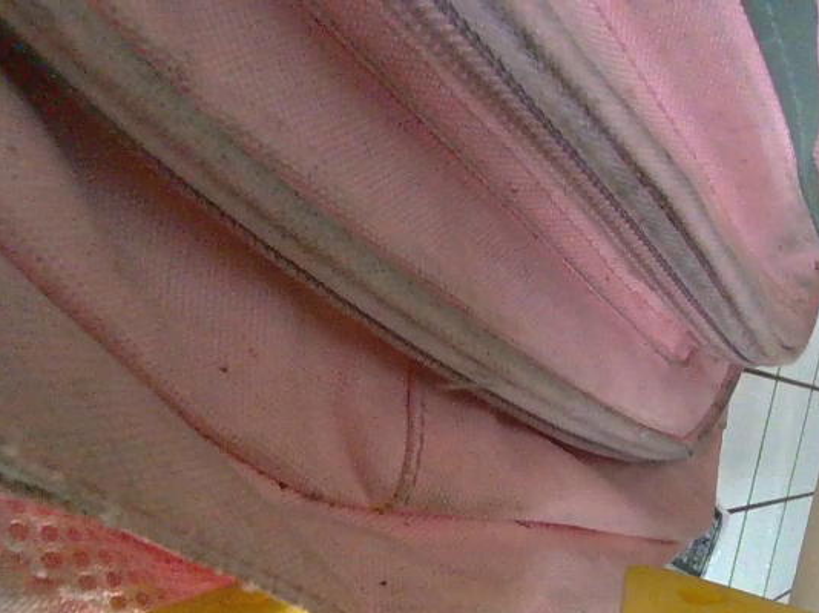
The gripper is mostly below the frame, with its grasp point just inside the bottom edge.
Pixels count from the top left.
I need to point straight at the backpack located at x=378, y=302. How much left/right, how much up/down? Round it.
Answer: The move is 0.01 meters to the left and 0.04 meters up.
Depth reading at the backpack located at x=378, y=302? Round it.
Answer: Maybe 0.08 meters.
